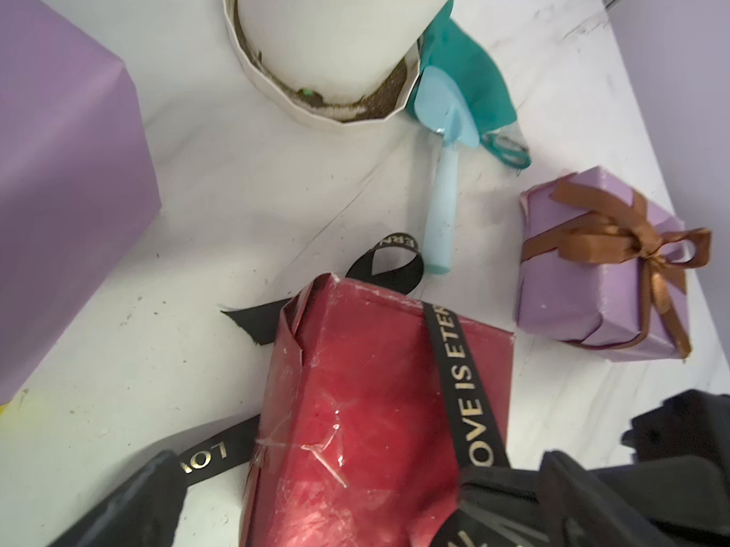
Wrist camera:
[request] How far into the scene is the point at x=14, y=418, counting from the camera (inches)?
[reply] 7.3 in
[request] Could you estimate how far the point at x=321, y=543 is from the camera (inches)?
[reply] 6.4 in
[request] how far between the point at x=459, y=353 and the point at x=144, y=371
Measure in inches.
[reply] 7.2 in
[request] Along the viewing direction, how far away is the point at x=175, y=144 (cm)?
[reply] 24.3 cm
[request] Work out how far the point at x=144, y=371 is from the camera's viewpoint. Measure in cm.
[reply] 21.3 cm
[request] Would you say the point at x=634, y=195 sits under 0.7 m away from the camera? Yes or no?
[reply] Yes
